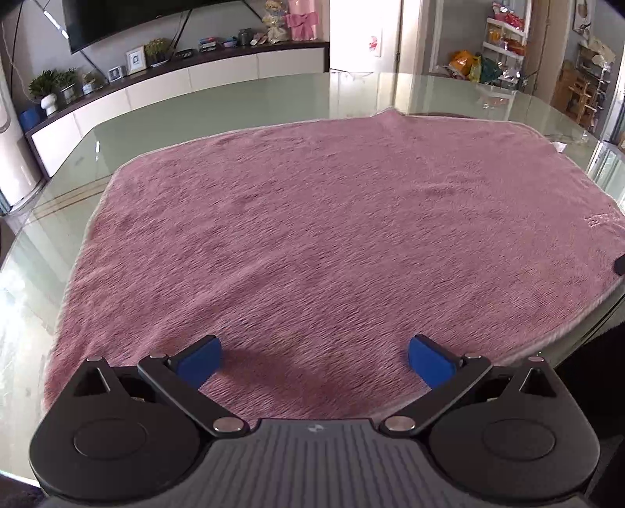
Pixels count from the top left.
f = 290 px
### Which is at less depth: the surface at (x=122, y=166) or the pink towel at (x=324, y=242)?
The pink towel at (x=324, y=242) is closer to the camera.

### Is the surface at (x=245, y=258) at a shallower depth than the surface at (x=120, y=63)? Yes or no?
Yes

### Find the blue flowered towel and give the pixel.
This photo doesn't show any blue flowered towel.

